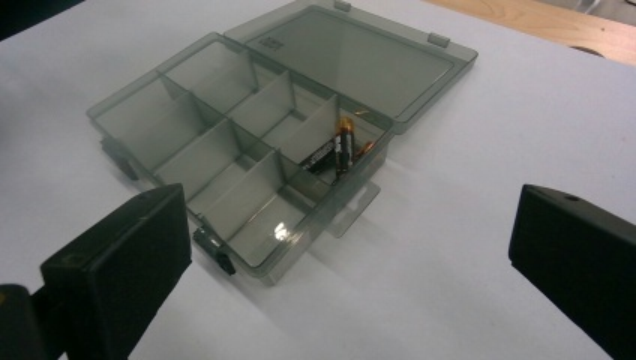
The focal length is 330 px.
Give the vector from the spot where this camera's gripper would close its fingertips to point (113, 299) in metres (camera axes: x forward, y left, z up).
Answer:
(-0.053, 0.046, -0.015)

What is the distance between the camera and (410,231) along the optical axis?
0.712 feet

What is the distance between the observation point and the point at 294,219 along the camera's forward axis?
22.8cm

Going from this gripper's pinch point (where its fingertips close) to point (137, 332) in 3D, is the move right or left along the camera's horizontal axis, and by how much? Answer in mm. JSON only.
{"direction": "left", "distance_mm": 45}

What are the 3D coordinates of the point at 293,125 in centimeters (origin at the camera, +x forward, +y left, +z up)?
(27.8, 2.1, 4.6)

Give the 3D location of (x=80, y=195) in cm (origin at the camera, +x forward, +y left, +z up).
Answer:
(25.9, 19.0, -1.3)

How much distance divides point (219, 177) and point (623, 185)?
0.944ft

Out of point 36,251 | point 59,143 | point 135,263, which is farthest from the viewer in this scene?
point 59,143

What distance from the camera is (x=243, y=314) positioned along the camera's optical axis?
19.8 cm

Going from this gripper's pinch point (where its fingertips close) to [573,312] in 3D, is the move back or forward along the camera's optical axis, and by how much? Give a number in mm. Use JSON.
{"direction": "back", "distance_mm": 38}

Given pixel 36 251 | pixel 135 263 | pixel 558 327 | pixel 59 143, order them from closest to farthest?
pixel 135 263 < pixel 558 327 < pixel 36 251 < pixel 59 143

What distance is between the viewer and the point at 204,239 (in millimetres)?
190

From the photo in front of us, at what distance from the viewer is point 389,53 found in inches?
12.30

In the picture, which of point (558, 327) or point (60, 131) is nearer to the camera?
point (558, 327)

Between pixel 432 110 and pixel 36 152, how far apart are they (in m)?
0.35

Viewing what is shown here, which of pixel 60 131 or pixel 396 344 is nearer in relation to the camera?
pixel 396 344

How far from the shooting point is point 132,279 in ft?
0.21

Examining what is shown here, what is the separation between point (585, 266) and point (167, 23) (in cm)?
45.0

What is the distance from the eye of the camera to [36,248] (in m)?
0.24

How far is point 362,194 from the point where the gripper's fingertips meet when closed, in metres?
0.09

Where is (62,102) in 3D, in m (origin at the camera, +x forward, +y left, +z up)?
(0.324, 0.256, 0.077)

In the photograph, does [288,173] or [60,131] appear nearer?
[288,173]

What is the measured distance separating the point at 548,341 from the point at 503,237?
0.06 meters

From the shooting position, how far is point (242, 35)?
32.4 cm

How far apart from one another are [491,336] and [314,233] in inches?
4.53

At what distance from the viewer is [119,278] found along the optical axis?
0.06m

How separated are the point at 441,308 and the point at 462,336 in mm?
18
